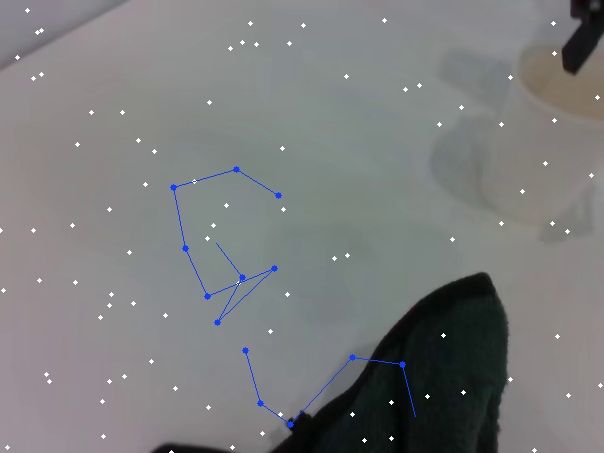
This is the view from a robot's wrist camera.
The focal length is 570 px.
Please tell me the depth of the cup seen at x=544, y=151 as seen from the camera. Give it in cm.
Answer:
29.0 centimetres
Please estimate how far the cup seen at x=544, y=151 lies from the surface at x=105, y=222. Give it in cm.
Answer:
22.6 centimetres
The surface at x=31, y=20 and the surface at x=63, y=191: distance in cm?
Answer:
16.1 centimetres
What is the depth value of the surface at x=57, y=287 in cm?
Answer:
27.2 centimetres
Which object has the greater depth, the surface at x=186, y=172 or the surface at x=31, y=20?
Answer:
the surface at x=31, y=20
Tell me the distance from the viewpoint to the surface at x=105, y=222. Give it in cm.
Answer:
30.1 centimetres
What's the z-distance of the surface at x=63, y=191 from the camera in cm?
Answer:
31.1 centimetres
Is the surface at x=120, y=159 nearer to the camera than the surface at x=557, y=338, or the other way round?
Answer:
the surface at x=557, y=338
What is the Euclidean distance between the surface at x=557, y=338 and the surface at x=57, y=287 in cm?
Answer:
24.2 centimetres
